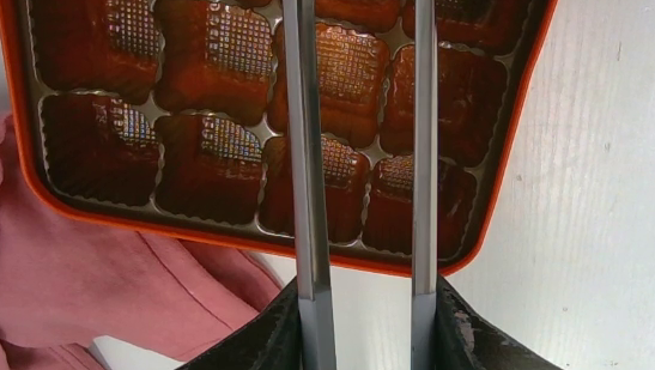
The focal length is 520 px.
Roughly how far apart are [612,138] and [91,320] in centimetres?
26.5

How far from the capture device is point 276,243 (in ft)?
0.703

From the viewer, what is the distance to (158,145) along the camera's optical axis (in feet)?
0.710

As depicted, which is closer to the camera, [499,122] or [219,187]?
[499,122]

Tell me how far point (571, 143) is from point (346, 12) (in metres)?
0.120

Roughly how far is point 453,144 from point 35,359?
0.898 feet

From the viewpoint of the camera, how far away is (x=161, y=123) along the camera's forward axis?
8.18 inches

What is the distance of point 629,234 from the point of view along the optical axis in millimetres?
251

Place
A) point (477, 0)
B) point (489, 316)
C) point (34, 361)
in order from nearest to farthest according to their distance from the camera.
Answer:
point (477, 0)
point (489, 316)
point (34, 361)

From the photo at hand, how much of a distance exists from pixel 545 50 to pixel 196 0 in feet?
0.478

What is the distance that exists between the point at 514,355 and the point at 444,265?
124 mm

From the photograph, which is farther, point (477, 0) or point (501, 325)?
point (501, 325)

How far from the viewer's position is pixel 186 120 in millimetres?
218

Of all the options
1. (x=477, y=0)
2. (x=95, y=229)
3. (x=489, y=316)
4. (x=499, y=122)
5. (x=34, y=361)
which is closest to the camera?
(x=499, y=122)

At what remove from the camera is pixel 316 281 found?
0.115 metres

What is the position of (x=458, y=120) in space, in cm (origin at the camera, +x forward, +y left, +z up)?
(22.4, -5.7, 2.8)

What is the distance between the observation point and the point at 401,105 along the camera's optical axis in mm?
194

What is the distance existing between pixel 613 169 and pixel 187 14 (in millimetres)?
202

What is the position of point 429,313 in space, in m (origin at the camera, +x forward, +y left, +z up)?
(0.110, -0.022, -0.028)

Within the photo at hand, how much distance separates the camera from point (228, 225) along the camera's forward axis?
0.708ft

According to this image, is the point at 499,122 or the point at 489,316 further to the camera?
the point at 489,316

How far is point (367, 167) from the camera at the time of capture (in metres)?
0.206

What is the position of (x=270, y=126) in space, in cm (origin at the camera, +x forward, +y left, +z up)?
(19.9, 2.1, 2.2)
